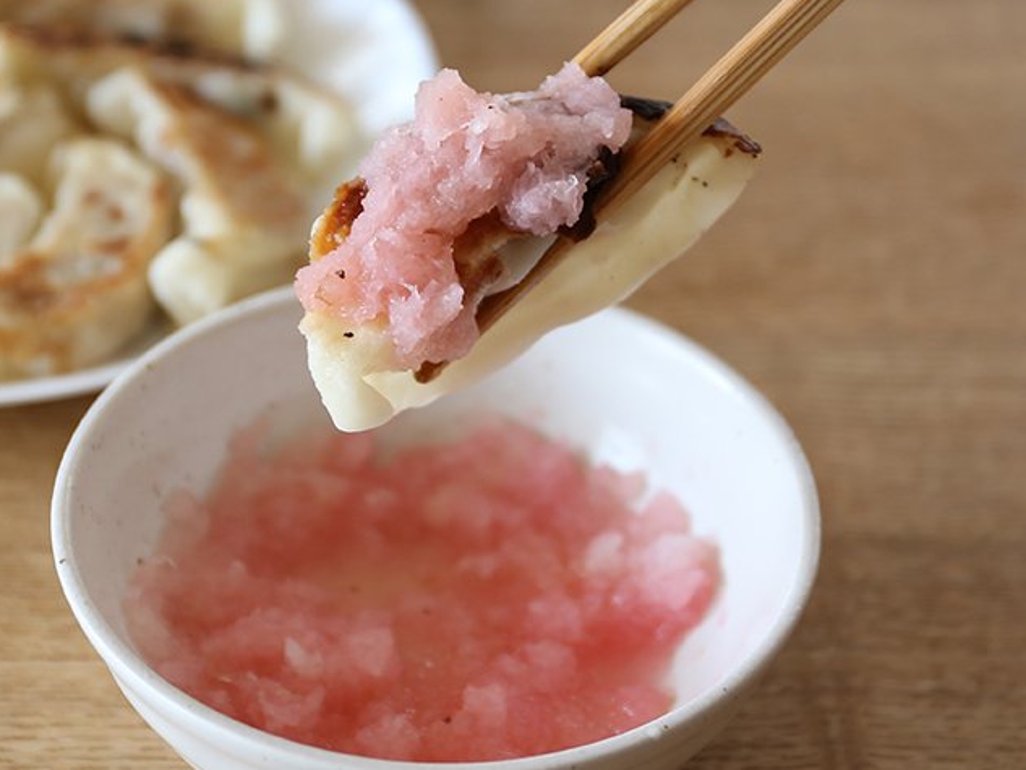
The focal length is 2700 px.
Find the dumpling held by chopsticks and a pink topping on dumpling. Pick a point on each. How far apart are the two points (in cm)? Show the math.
Dumpling held by chopsticks: at (490, 235), depth ≈ 39.3 cm
Pink topping on dumpling: at (454, 195), depth ≈ 38.7 cm
Gap in the image plane ≈ 0.8 cm
Depth gap = 39.3 − 38.7 = 0.6 cm
Total distance = √(gap in the image plane² + depth gap²) = √(0.8² + 0.6²) = 1.0 cm
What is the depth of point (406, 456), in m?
0.463
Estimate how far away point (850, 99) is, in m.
0.603
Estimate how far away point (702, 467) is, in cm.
43.9
